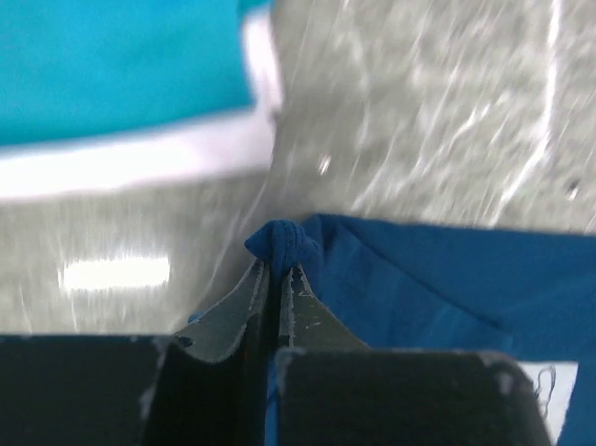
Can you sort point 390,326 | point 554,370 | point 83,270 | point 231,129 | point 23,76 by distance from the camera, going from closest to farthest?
point 23,76 → point 231,129 → point 83,270 → point 390,326 → point 554,370

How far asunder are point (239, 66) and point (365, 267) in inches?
5.38

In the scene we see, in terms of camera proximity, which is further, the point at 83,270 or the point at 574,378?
the point at 574,378

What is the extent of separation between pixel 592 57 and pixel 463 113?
95 millimetres

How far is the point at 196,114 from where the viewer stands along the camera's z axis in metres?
0.182

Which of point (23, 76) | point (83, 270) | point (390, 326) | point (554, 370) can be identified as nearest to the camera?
point (23, 76)

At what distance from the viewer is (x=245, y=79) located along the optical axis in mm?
179

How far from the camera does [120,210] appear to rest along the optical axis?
211 millimetres

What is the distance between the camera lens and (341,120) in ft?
0.743

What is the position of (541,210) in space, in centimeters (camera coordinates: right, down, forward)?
(16.3, -0.8, 27.3)

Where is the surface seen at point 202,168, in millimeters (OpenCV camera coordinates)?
(-47, -27, 201)

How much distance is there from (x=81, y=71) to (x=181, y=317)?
136mm

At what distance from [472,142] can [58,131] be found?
22.0cm

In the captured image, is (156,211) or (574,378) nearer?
(156,211)

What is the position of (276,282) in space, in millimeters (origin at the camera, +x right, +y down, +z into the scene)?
(-6, 17, 120)

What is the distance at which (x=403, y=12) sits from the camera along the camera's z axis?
0.719ft

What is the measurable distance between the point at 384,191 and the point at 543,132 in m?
0.113

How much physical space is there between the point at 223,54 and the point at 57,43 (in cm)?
6.3

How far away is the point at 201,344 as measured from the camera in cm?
7.4

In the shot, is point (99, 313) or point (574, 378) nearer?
point (99, 313)

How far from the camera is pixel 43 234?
205 millimetres

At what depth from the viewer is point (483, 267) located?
10.74 inches

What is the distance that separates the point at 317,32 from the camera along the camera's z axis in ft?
0.695
